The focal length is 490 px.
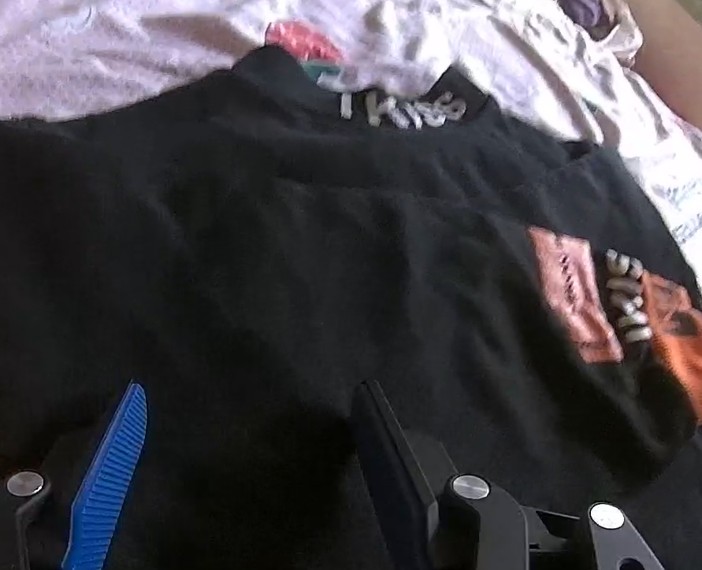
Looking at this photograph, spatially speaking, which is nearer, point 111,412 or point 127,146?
point 111,412

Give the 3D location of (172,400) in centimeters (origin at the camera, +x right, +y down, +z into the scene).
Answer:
(-4.4, 3.0, 11.5)

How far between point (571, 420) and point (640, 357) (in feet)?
0.221

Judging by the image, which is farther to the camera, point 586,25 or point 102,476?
point 586,25

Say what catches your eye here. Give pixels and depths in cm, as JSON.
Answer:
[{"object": "small black garment", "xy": [247, 247], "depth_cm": 15.2}]

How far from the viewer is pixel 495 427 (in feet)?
0.488

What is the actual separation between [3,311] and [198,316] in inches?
2.15

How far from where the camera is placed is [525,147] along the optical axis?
0.900 feet

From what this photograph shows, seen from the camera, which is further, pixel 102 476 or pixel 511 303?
pixel 511 303

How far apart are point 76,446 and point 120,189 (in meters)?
0.087

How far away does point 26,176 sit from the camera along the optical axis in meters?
0.120

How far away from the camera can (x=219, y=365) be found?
0.124m

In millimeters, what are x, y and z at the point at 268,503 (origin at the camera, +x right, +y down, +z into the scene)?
(-18, 52, 106)

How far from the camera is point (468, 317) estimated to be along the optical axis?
169mm

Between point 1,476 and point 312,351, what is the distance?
0.090 metres

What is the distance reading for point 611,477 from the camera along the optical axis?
160 mm

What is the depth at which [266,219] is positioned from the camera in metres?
0.161

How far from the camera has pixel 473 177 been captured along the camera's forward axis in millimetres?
227
